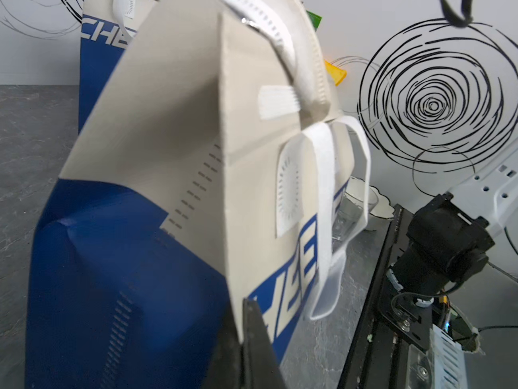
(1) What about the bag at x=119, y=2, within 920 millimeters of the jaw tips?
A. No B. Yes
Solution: B
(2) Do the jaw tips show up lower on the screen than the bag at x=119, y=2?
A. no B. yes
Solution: B
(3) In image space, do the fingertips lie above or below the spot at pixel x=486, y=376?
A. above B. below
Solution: A
